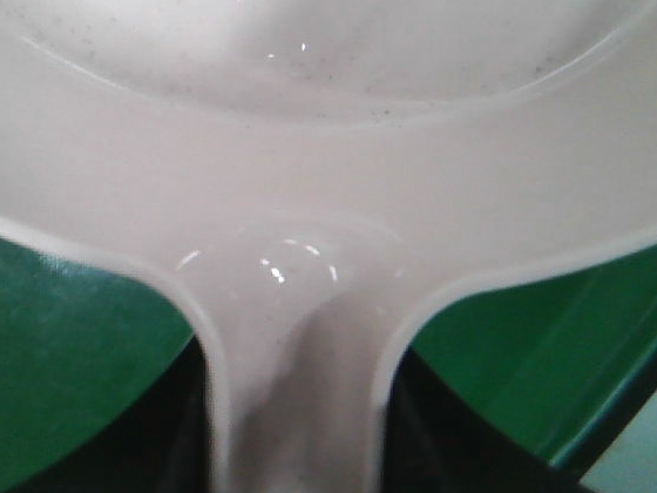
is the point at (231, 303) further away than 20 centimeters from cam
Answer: No
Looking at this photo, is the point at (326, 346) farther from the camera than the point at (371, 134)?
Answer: No
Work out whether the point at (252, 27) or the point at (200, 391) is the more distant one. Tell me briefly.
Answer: The point at (252, 27), by depth.
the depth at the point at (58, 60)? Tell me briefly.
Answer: Depth: 13.8 centimeters.
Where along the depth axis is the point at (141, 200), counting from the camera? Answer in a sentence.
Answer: I'd estimate 11.9 centimeters.
